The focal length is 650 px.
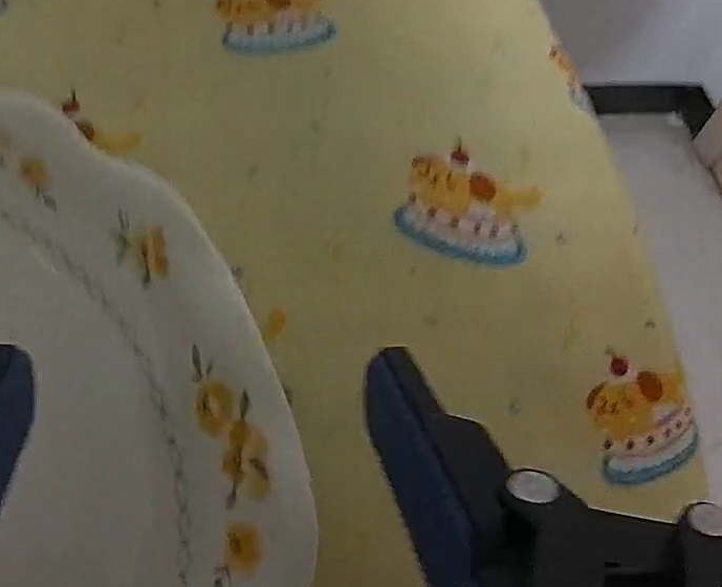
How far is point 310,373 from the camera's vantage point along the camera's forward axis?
15.2cm

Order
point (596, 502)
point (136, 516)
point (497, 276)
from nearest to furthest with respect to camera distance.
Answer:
point (136, 516), point (596, 502), point (497, 276)

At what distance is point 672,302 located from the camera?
40.30 inches

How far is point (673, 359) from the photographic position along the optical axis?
167mm

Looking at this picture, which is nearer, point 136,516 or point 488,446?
point 488,446

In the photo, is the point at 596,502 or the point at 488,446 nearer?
the point at 488,446

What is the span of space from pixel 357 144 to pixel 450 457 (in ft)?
0.364

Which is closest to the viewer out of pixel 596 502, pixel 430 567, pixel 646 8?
pixel 430 567

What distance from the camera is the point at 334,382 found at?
0.152 m

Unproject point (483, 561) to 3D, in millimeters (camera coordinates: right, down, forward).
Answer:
(17, 34, 77)

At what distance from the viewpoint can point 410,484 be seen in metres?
0.097

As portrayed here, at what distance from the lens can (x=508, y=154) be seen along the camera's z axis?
18.6 centimetres

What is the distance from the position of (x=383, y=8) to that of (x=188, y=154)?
0.087 m

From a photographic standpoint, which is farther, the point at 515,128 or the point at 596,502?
the point at 515,128

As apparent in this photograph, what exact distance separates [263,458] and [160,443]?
2.7cm

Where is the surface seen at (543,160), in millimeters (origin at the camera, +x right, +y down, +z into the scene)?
(56, -37, 187)

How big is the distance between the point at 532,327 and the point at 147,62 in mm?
137

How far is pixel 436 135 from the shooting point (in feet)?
0.604

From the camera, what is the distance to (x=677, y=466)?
0.155 meters

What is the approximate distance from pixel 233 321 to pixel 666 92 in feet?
4.088

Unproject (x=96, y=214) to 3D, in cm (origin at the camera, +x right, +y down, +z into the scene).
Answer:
(-5.6, -1.6, 12.8)

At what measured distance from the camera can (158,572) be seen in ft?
0.383
